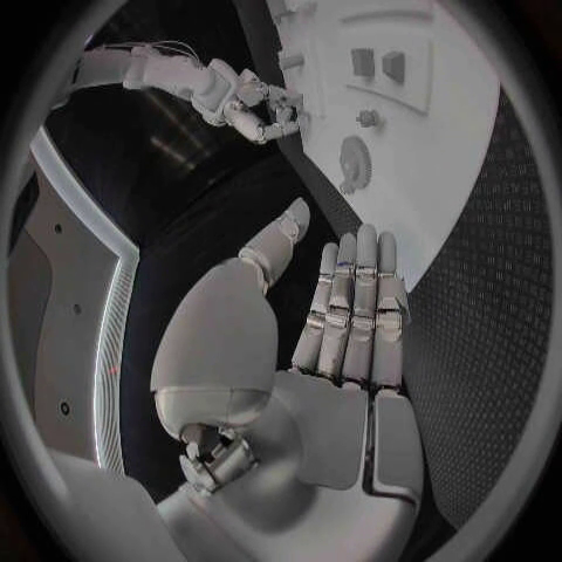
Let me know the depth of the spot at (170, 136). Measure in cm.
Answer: 87.0 centimeters, roughly.
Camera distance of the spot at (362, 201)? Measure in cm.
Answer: Roughly 22.2 centimeters from the viewpoint.
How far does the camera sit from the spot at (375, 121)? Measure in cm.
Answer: Estimated at 10.9 centimeters.
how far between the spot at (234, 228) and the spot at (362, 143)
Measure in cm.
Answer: It's about 109.4 centimeters.
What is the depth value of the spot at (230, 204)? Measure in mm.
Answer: About 1268 millimeters from the camera.
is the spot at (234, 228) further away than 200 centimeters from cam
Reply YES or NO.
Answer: NO
